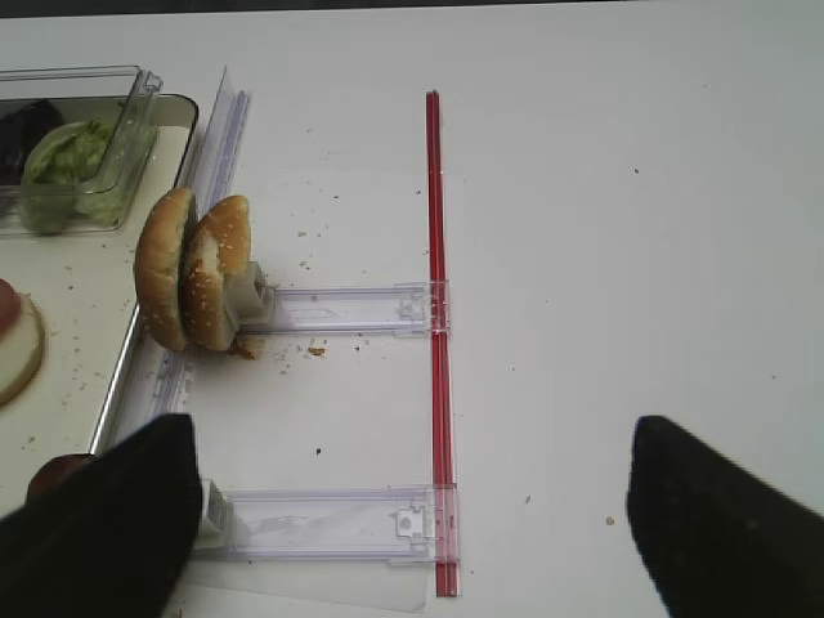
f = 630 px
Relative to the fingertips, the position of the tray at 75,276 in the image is higher.
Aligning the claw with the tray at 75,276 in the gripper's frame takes 23.0 centimetres to the left and 7.6 centimetres down.
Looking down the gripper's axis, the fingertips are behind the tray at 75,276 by 30.8 centimetres.
